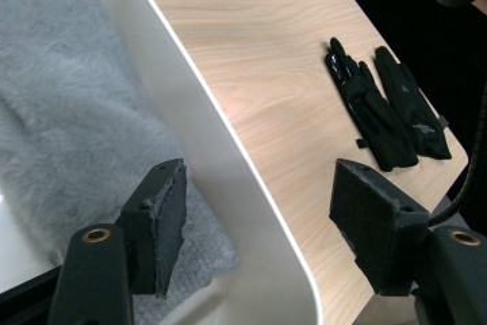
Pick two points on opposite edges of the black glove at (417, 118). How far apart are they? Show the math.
Actual size ≈ 22.1 cm
Edges: (379, 47), (440, 159)
Size in pixels = √((440 − 379)² + (159 − 47)²) = 128 px
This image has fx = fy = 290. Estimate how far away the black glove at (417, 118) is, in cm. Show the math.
Depth = focal length × actual size / size in pixels = 290 × 22.1 / 128 = 50.1 cm
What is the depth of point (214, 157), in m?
0.177
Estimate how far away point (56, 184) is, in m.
0.143
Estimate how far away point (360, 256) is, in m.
0.084
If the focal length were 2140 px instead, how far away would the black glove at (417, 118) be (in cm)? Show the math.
Depth = focal length × actual size / size in pixels = 2140 × 22.1 / 128 = 369.5 cm
